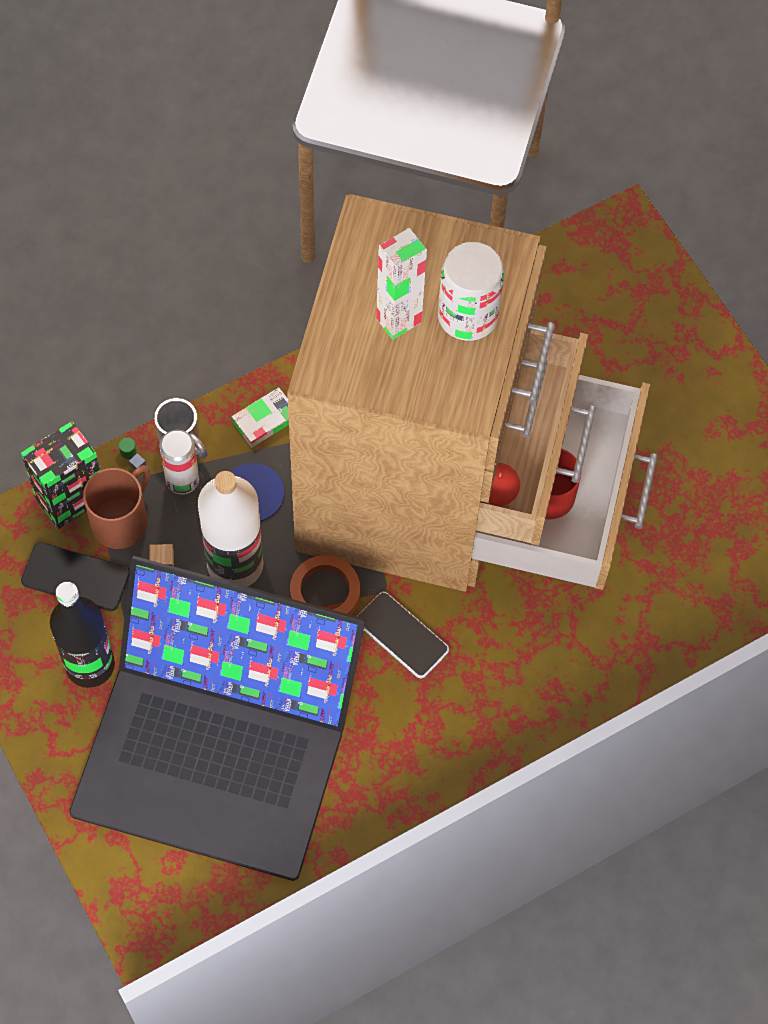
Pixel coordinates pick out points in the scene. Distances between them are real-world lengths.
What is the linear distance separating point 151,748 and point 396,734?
0.368 m

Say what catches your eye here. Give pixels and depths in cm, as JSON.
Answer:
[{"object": "bottle", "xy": [231, 529], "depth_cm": 306.2}, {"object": "mug", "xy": [117, 506], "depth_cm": 332.4}]

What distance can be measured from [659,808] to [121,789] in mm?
1052

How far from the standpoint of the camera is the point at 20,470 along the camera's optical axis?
4.149 metres

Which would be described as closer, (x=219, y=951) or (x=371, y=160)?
(x=219, y=951)

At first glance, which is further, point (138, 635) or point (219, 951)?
point (138, 635)

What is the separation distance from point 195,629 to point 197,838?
307 mm

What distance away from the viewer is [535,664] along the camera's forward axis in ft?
10.623

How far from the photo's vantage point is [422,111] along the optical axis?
12.981 ft

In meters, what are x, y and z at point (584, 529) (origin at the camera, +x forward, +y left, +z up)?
(3.202, -0.304, -0.027)

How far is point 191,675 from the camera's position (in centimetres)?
318.0

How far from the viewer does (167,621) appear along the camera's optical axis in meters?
3.132

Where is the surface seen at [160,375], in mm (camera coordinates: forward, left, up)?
(4239, 448, 274)

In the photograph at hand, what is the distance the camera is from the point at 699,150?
14.694 feet

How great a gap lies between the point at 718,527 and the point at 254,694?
78.1 cm

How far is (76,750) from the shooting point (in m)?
3.169

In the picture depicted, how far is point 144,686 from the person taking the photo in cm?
319.9

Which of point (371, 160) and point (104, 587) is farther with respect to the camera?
point (371, 160)
